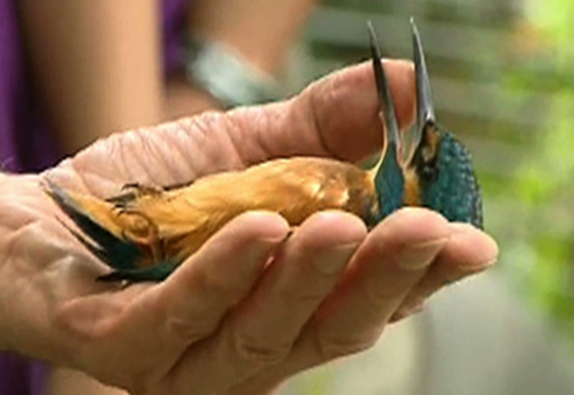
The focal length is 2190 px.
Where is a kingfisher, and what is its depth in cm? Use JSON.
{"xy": [282, 191], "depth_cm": 65.0}
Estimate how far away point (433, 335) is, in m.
1.20
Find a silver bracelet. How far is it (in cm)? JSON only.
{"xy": [227, 75], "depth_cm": 93.3}
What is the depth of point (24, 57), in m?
0.86
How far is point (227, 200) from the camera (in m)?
0.65
